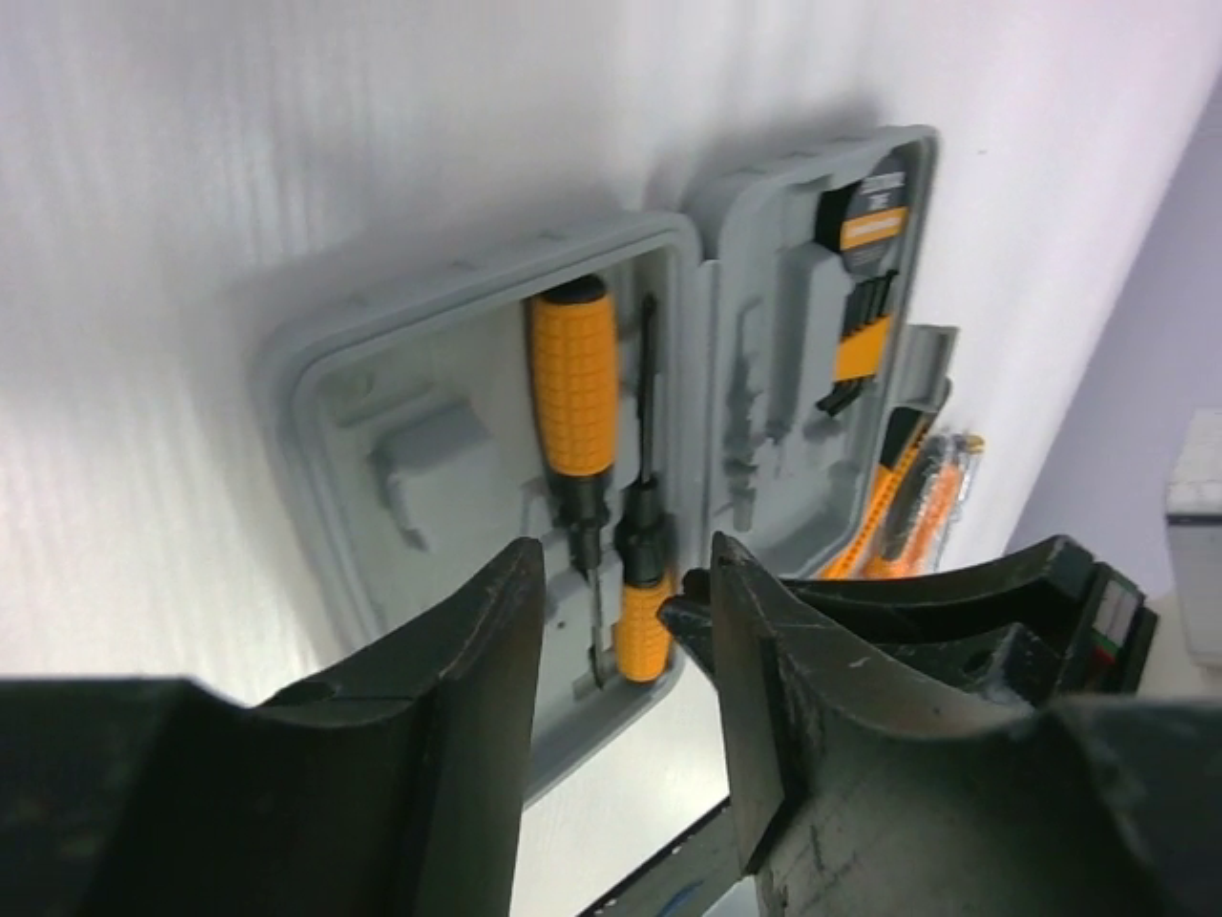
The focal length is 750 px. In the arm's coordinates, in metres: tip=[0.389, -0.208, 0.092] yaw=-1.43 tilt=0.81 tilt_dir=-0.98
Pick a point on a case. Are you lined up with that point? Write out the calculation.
Case: pixel (396, 390)
Where the gripper would land if it went straight down: (468, 450)
Offset right in the picture ~ -0.012 m
Offset up in the picture ~ 0.017 m
Picture right, in the arm's axes = (cos(yaw), sin(yaw)) = (cos(-1.43), sin(-1.43)) = (0.140, -0.990)
Picture up, in the arm's axes = (-sin(yaw), cos(yaw)) = (0.990, 0.140)
Move = offset right * picture right + offset up * picture up = -0.012 * (0.140, -0.990) + 0.017 * (0.990, 0.140) = (0.015, 0.014) m
Goal = tip + move = (0.389, -0.208) + (0.015, 0.014) = (0.404, -0.194) m
Length of the move = sqrt(0.015**2 + 0.014**2) = 0.021 m
Lined up (within 0.02 m)? 0.021 >= 0.02, so no
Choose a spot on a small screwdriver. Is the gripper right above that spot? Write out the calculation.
Small screwdriver: pixel (642, 640)
Where the gripper would land if it went straight down: (468, 450)
Offset right in the picture ~ 0.060 m
Offset up in the picture ~ -0.106 m
Picture right, in the arm's axes = (cos(yaw), sin(yaw)) = (cos(-1.43), sin(-1.43)) = (0.140, -0.990)
Picture up, in the arm's axes = (-sin(yaw), cos(yaw)) = (0.990, 0.140)
Move = offset right * picture right + offset up * picture up = 0.060 * (0.140, -0.990) + (-0.106) * (0.990, 0.140) = (-0.097, -0.074) m
Goal = tip + move = (0.389, -0.208) + (-0.097, -0.074) = (0.292, -0.282) m
Length of the move = sqrt((-0.097)**2 + (-0.074)**2) = 0.122 m
Lined up (within 0.02 m)? 0.122 >= 0.02, so no
